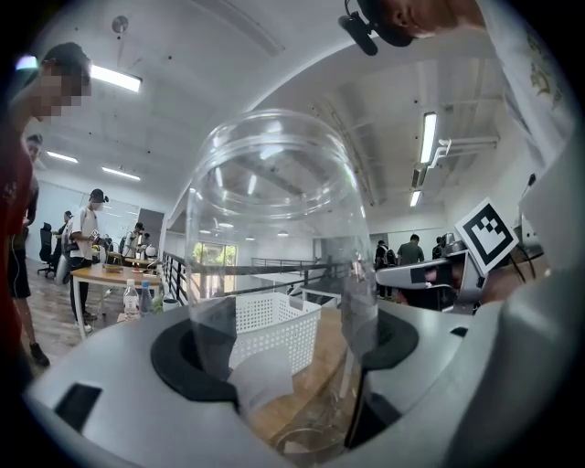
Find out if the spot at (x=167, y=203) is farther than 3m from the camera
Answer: Yes
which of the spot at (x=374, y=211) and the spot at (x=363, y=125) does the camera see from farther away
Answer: The spot at (x=374, y=211) is further.
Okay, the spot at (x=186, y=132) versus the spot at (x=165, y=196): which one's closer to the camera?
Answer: It looks like the spot at (x=186, y=132) is nearer.
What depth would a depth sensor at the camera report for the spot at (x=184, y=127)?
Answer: It's about 2.10m away.
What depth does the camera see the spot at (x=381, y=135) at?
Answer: I'd estimate 2.15m.
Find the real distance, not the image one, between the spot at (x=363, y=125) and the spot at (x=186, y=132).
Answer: Approximately 3.68m.
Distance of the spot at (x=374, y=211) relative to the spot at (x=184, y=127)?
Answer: Estimated: 6.89m.
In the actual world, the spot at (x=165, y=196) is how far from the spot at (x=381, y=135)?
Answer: Close to 6.43m.
